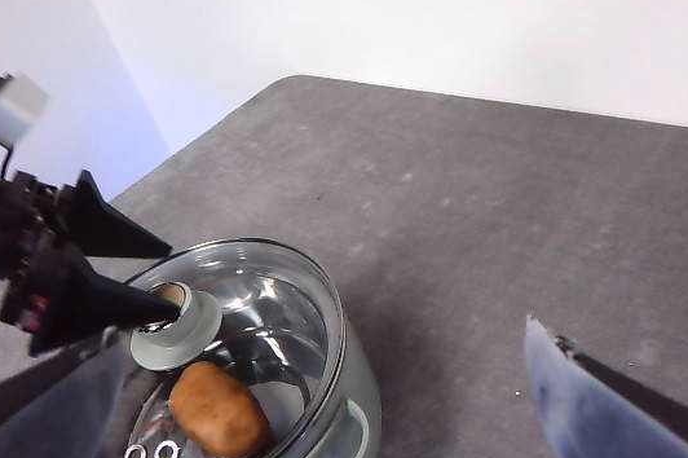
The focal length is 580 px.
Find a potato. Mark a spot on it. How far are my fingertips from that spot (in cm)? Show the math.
Where the fingertips would meet: at (329, 345), depth ≈ 13.4 cm
Potato: at (217, 410), depth ≈ 44.6 cm
Ahead = object depth − fingertip depth = 44.6 − 13.4 = 31.2 cm
Right of the fingertips ≈ -8.5 cm
Down from the fingertips ≈ 11.0 cm
Total distance = √(ahead² + right² + down²) = √(31.2² + (-8.5)² + 11.0²) = 34.2 cm
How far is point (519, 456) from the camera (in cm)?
46.5
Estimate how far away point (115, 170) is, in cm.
159.0
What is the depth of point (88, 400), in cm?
11.0
